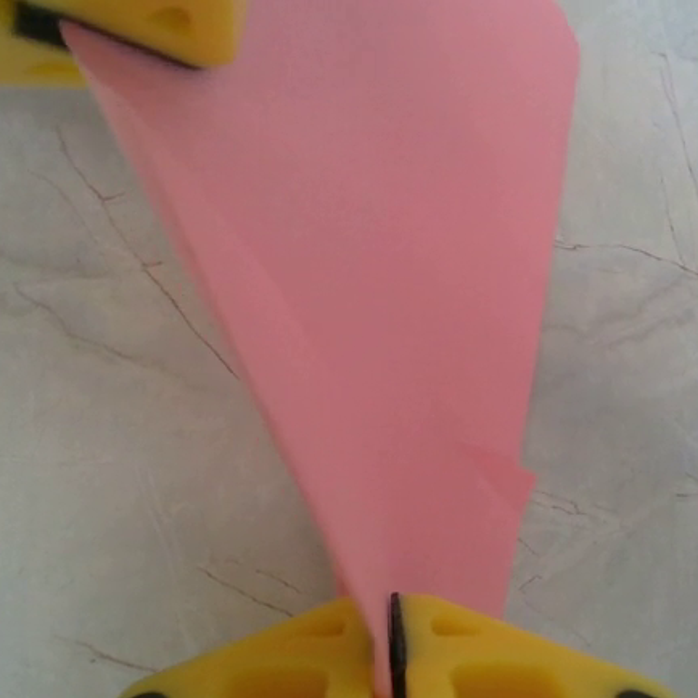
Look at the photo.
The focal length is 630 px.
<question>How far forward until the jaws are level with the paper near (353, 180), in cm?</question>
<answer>About 6.2 cm along the axis.</answer>
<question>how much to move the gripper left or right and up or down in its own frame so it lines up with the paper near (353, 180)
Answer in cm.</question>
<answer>You'd move 0.7 cm to the left and 5.4 cm up.</answer>
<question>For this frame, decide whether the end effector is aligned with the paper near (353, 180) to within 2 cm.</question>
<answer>No.</answer>
